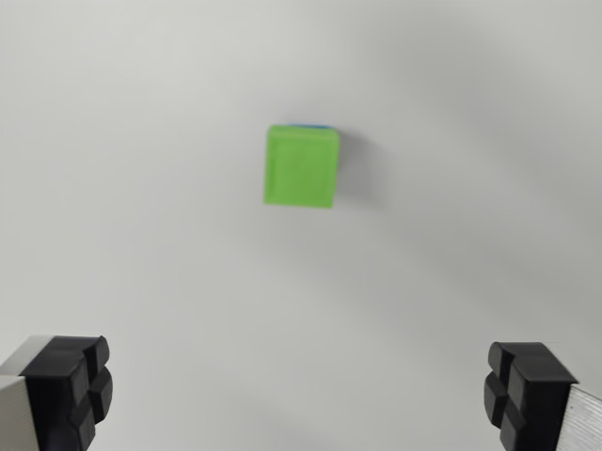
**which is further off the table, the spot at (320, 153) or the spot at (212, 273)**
the spot at (320, 153)

